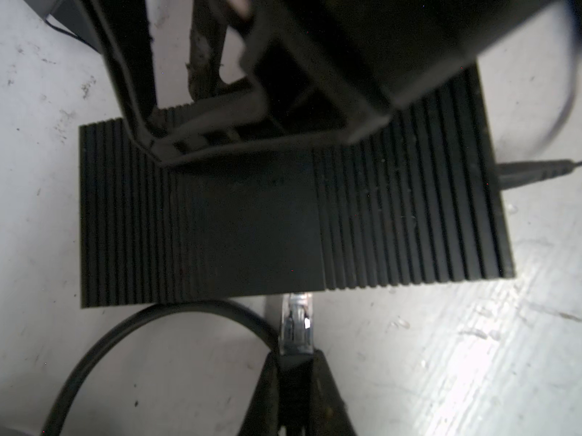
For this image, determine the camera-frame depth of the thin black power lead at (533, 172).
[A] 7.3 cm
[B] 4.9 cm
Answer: A
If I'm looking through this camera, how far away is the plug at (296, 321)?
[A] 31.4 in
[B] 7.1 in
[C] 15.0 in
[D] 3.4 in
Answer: D
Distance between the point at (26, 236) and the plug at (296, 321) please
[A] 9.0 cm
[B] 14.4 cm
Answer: B
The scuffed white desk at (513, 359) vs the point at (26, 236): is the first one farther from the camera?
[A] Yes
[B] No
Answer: B
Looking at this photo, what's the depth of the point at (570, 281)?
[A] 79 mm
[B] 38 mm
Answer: A
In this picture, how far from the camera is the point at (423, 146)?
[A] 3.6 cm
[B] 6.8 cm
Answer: B
